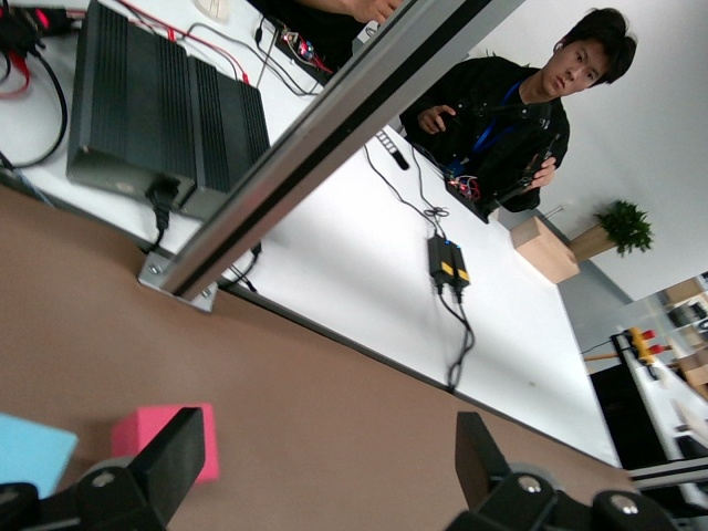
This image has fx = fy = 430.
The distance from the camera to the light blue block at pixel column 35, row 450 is twenty-seven centimetres.
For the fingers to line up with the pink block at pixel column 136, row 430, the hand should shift sixteen centimetres to the left.
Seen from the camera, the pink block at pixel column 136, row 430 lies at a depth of thirty-two centimetres.
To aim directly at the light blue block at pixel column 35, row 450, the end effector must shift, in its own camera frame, down.
